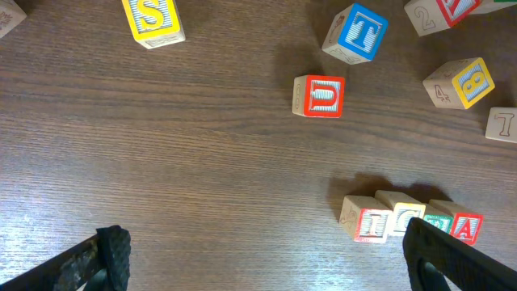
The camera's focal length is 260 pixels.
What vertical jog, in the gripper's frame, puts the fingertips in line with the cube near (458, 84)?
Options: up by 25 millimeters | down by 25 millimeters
up by 25 millimeters
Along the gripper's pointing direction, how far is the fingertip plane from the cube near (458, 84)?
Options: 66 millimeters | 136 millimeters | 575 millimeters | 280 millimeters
136 millimeters
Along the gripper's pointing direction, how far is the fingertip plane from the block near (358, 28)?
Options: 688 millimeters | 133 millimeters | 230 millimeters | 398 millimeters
133 millimeters
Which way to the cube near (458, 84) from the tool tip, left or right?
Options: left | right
right
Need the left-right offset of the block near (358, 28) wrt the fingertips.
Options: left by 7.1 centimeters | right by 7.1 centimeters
right by 7.1 centimeters
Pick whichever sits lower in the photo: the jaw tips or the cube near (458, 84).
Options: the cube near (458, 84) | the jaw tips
the jaw tips
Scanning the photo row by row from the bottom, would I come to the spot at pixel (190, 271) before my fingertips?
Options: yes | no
yes
